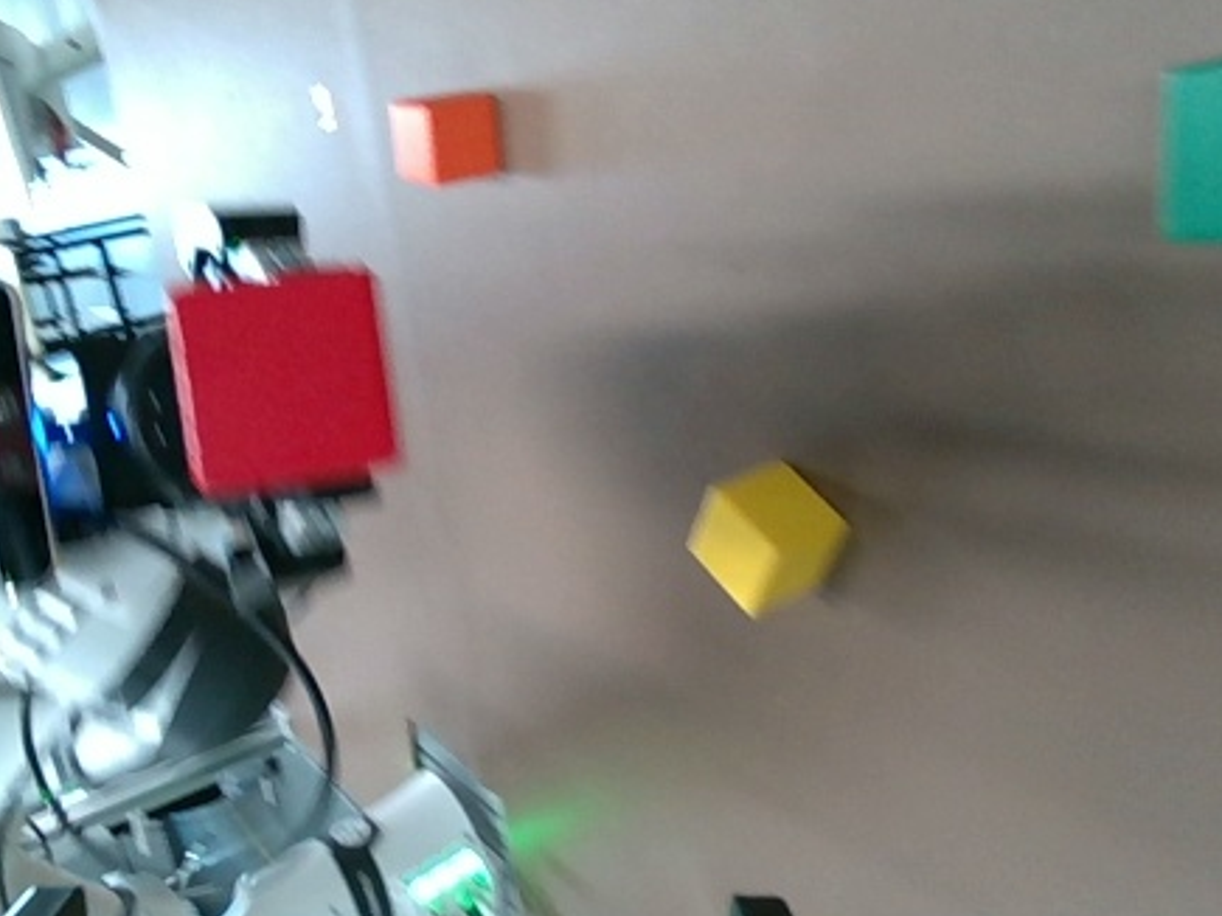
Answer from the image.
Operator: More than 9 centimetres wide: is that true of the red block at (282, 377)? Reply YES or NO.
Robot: NO
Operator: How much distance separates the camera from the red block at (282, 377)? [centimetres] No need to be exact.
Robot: 22 centimetres
